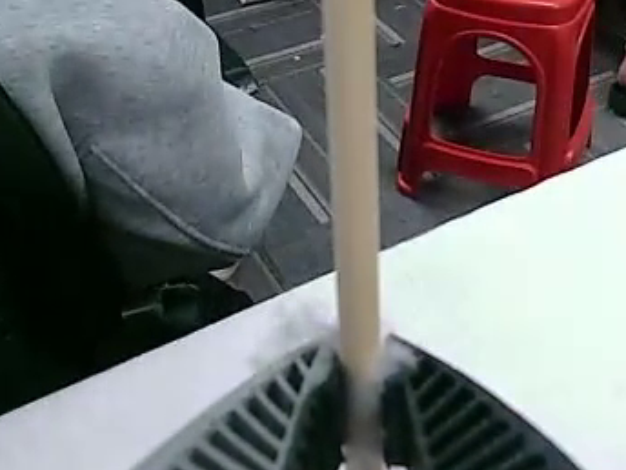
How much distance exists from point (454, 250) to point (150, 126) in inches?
7.33

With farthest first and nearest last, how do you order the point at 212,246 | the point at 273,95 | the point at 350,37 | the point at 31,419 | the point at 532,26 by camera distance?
the point at 273,95 > the point at 532,26 > the point at 212,246 > the point at 31,419 > the point at 350,37

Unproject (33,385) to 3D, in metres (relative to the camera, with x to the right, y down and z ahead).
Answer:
(-0.194, 0.105, 0.608)

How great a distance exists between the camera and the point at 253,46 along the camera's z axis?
192.5cm

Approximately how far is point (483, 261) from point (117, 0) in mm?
243

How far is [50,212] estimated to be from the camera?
1.597ft

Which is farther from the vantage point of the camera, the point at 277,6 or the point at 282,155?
the point at 277,6

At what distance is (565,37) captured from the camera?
1269 mm

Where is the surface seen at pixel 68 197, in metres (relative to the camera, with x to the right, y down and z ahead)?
(-0.139, -0.022, 0.488)

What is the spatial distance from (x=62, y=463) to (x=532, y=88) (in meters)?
1.512

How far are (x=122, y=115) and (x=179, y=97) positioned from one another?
32mm

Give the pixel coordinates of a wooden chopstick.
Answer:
(346,37)

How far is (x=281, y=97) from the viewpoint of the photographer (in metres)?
1.787

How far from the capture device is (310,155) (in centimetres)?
163.7

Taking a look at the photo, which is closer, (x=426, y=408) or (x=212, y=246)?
(x=426, y=408)

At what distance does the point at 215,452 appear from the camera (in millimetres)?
105

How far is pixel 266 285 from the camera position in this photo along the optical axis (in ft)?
4.595

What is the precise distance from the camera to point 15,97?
40.1 cm
